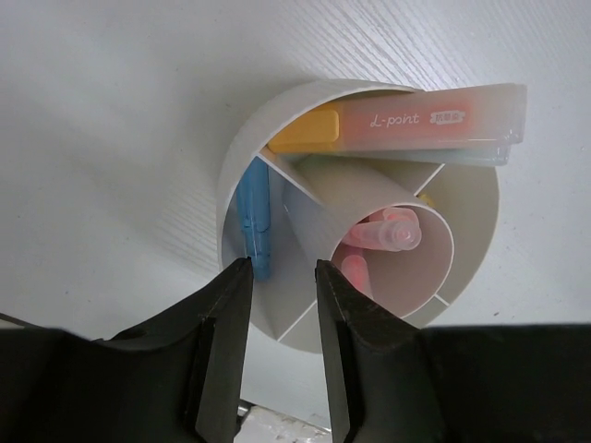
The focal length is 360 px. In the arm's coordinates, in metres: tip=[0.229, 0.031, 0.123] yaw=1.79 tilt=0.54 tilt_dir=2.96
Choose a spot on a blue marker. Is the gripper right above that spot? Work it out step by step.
Blue marker: pixel (253, 202)
Spot straight below the gripper: (264, 216)
Offset right in the picture ≈ -0.006 m
Offset up in the picture ≈ 0.010 m
Picture right, in the arm's axes = (cos(yaw), sin(yaw)) = (cos(1.79), sin(1.79)) = (-0.217, 0.976)
Picture up, in the arm's axes = (-sin(yaw), cos(yaw)) = (-0.976, -0.217)
Move = offset right × picture right + offset up × picture up = -0.006 × (-0.217, 0.976) + 0.010 × (-0.976, -0.217) = (-0.008, -0.008) m
Goal = tip + move = (0.229, 0.031) + (-0.008, -0.008) = (0.221, 0.023) m
Distance to move = √((-0.008)² + (-0.008)²) = 0.011 m
Lined up (within 0.02 m)? 0.011 < 0.02, so yes
